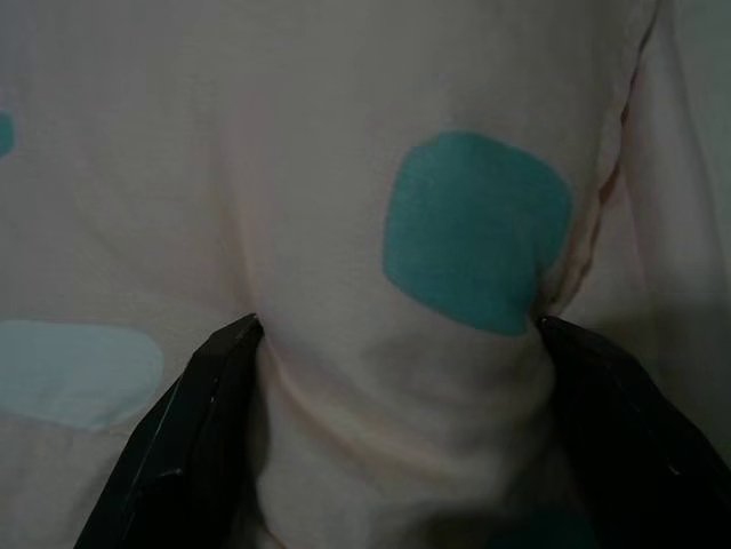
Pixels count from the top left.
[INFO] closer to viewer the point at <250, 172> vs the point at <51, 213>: The point at <250, 172>.
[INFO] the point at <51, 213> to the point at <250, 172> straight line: 61 millimeters.
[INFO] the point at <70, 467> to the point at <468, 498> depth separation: 29 millimeters.
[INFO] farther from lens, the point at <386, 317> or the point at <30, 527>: The point at <30, 527>.
